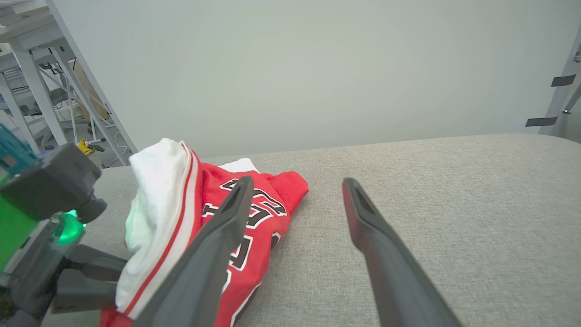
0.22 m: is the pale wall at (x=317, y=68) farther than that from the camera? Yes
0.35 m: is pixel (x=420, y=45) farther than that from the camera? Yes
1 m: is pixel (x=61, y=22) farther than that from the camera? No
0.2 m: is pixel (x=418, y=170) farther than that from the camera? Yes
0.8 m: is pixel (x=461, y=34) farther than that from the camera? No
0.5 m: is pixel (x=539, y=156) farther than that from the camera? No
